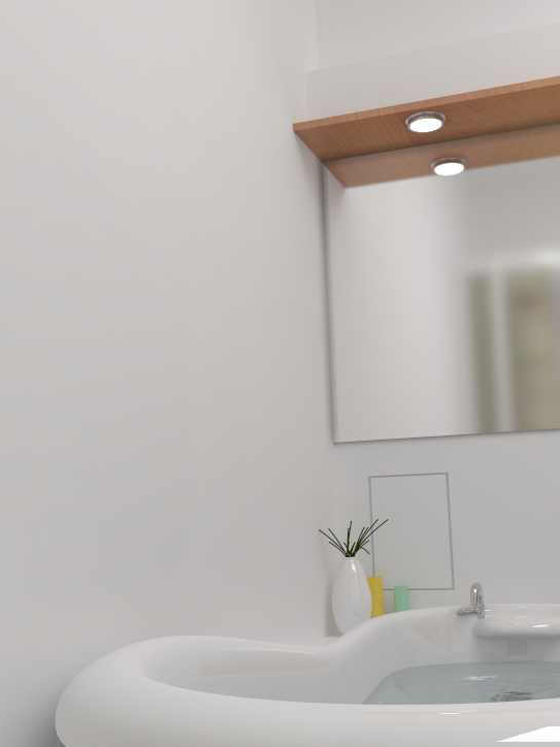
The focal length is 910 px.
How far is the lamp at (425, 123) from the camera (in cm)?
259.1
